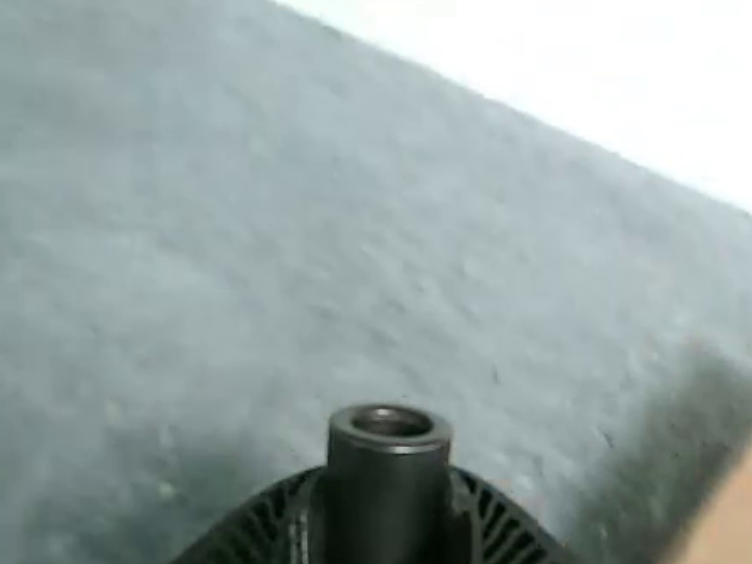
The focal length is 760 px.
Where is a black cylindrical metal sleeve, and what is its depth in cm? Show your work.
Pixel: (381, 491)
Edge pixels: (321, 527), (439, 538)
Size in pixels = √((439 - 321)² + (538 - 527)²) = 119 px
Real size ≈ 1.8 cm
Distance from the camera = focal length × real size / size in pixels = 760 × 1.8 / 119 = 11.5 cm
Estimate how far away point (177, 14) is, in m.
0.415
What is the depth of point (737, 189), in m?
0.417
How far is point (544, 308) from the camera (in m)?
0.318
